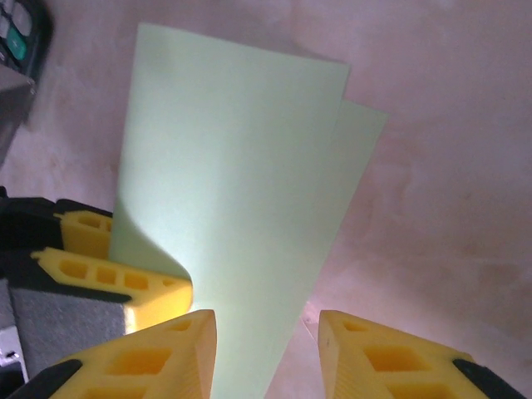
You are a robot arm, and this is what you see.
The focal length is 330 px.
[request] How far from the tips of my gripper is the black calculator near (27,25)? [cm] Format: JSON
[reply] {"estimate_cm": 29.2}
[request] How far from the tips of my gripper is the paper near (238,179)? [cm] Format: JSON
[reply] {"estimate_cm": 6.8}
